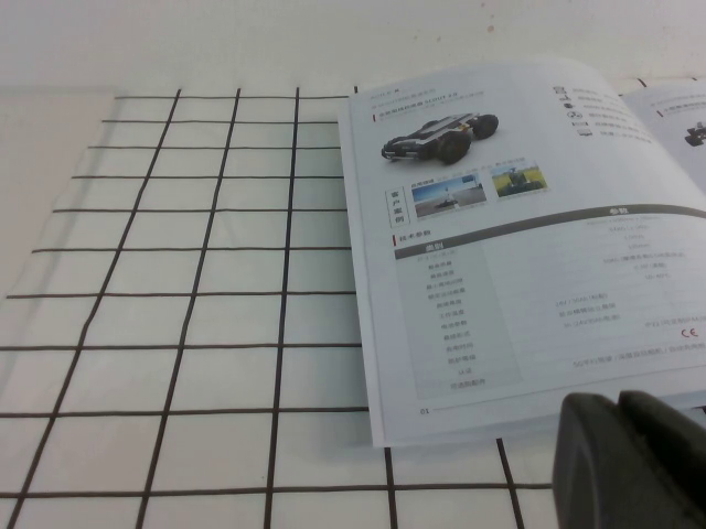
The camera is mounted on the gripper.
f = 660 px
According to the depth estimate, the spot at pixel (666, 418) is 10 cm from the camera.
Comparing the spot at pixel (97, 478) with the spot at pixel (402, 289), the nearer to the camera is the spot at pixel (97, 478).
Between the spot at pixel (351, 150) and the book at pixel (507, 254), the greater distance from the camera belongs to the spot at pixel (351, 150).
